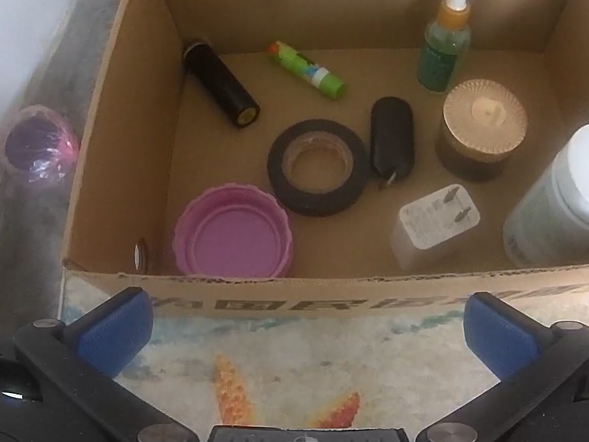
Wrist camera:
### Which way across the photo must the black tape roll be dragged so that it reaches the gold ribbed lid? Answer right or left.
right

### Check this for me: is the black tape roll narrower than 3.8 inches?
yes

